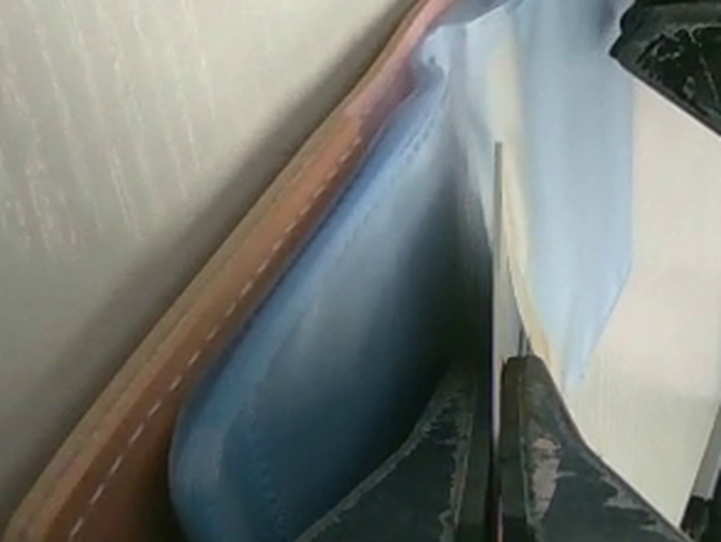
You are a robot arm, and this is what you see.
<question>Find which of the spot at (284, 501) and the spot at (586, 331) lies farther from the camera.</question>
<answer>spot at (586, 331)</answer>
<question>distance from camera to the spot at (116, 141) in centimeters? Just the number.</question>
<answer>9.1</answer>
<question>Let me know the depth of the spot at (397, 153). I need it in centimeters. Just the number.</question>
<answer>11.8</answer>
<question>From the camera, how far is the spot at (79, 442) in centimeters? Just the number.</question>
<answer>8.8</answer>
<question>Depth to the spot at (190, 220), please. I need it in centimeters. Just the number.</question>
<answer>10.1</answer>
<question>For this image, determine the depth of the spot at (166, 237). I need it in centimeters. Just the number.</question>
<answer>9.9</answer>
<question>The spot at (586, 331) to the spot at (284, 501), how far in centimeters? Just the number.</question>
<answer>11.3</answer>
